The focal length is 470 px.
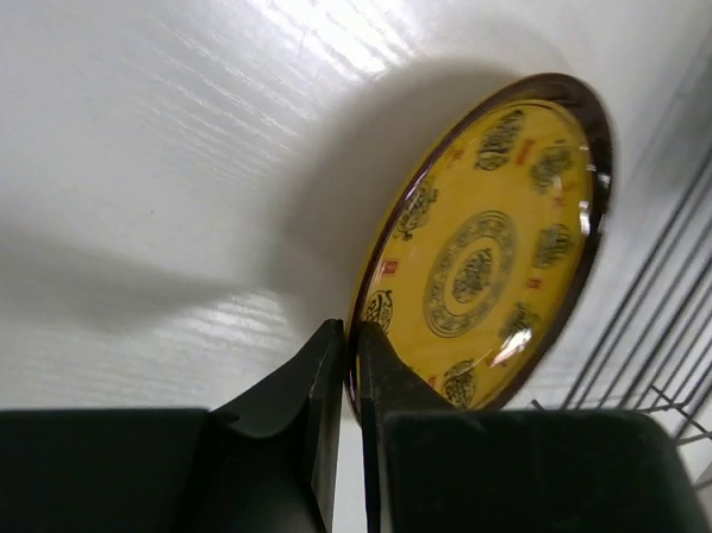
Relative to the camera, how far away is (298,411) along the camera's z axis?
76 millimetres

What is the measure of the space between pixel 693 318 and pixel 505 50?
0.312m

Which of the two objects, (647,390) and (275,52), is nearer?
(275,52)

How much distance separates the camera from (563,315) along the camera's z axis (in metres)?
0.227

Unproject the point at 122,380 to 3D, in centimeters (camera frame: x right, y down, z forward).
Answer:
(-7.1, 3.4, 14.1)

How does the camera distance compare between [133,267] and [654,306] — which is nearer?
[133,267]

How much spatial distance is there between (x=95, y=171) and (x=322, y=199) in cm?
6.3

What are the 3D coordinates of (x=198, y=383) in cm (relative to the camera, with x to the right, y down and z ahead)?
(-5.2, 3.9, 15.5)

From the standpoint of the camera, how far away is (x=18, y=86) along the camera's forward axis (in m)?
0.101

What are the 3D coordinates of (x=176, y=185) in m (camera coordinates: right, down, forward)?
(-0.048, -0.022, 0.125)

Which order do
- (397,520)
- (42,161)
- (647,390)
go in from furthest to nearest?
(647,390) → (42,161) → (397,520)

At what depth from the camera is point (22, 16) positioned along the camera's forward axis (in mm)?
97

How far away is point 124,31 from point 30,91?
0.078 ft

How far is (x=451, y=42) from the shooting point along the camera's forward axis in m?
0.148

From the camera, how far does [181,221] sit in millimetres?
130

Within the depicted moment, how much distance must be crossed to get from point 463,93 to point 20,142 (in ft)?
0.417

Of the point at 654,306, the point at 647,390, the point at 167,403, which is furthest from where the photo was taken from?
the point at 647,390

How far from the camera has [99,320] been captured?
0.130 metres

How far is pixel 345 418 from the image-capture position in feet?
0.434

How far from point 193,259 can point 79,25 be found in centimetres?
6.2

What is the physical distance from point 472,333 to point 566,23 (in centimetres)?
12.7

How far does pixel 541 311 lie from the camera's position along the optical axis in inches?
8.75

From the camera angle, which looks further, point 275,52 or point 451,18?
point 451,18
